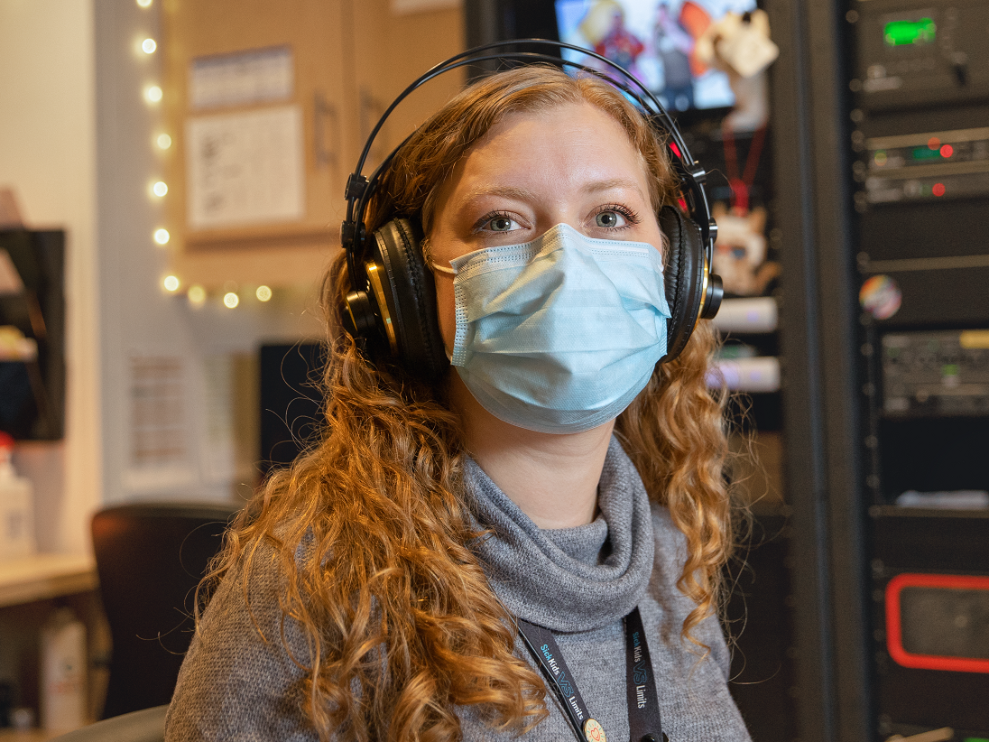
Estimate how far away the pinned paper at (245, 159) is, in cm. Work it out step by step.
Edge pixels: (245, 110), (244, 226)
Actual size ≈ 26.7 cm
Size in the image = √((245 - 244)² + (226 - 110)²) = 116 px
Focal length ≈ 1120 px
Depth = focal length · actual size / size in the image = 1120 · 26.7 / 116 = 257.8 cm
